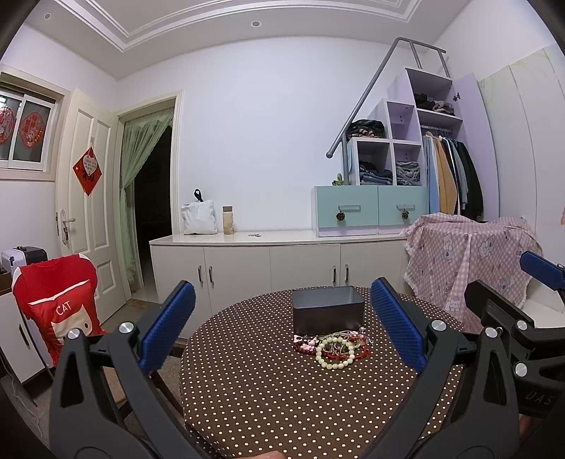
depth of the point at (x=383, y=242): 43.7 inches
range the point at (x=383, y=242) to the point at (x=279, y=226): 30.0 inches
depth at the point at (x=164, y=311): 3.1 inches
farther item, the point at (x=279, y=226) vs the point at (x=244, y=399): the point at (x=279, y=226)
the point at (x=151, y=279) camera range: 86.0 inches
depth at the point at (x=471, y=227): 32.1 inches
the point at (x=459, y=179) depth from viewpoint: 42.6 inches
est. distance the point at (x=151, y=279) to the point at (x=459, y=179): 121.6 inches
